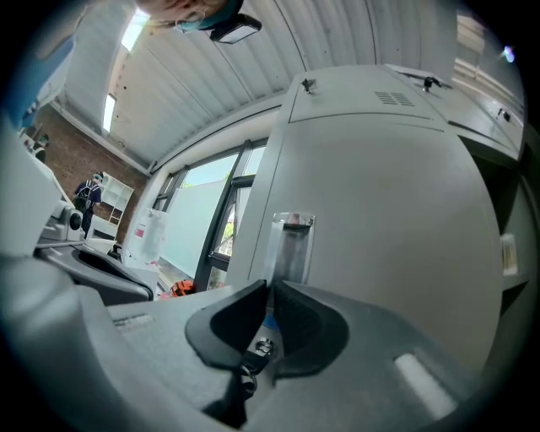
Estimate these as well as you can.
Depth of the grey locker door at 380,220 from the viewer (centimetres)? Somewhere near 8.8 cm.
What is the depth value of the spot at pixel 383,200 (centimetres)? Looks like 9.2 cm.
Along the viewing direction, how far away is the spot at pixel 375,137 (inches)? About 4.7 in from the camera.
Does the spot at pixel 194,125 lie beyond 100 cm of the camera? Yes
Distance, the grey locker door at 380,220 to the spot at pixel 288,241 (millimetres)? About 85 mm apart.
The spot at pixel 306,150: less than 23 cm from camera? Yes
